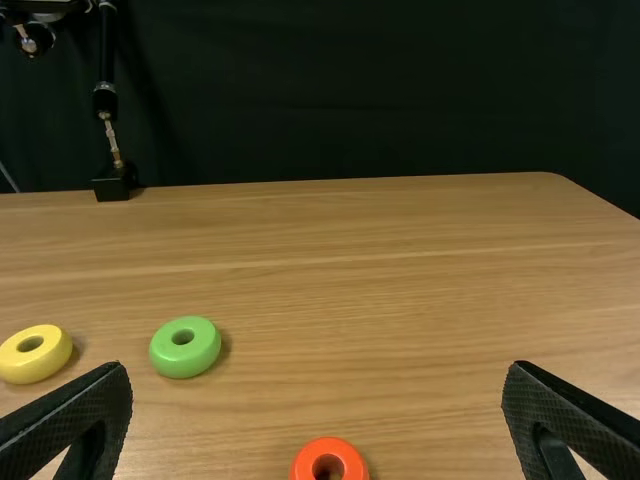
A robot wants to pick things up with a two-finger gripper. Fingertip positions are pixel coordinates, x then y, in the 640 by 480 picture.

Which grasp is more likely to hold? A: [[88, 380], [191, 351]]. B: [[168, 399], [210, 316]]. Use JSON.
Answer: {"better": "B", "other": "finger_hits_object"}

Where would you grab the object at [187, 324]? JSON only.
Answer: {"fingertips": [[138, 368], [233, 338]]}

